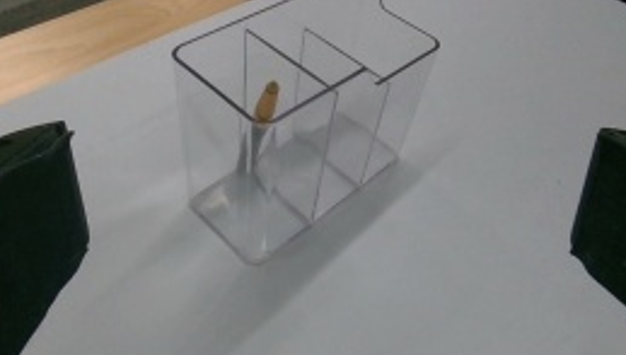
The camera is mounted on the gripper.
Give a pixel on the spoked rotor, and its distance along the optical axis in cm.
Not in the image
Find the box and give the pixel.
303,136
